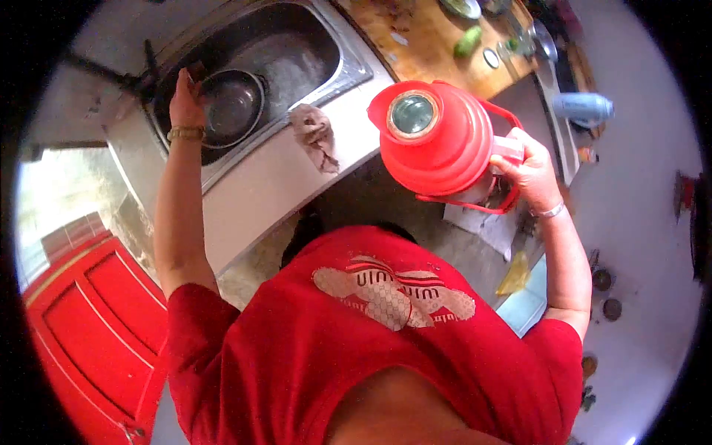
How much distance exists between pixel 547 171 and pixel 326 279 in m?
0.293

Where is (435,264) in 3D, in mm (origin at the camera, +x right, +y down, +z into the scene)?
(97, 45, 290)

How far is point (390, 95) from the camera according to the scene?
197mm

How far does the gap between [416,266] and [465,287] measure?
0.068 metres

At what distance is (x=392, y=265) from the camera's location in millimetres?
283

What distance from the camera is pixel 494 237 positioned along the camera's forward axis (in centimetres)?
171.3

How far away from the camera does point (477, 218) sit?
1.561 metres

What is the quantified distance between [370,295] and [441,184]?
5.66 inches

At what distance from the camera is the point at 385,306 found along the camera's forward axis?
8.45 inches

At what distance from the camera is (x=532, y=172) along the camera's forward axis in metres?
0.213

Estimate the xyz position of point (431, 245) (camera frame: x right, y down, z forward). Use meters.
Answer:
(0.481, 0.105, 1.542)

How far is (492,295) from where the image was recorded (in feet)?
6.225

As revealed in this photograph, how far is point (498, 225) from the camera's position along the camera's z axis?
1698 mm

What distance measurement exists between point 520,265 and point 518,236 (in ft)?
0.975

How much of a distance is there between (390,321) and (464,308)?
0.292 ft

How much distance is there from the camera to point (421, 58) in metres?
0.444

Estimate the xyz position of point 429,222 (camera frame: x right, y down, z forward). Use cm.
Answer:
(43.8, -5.1, 146.2)
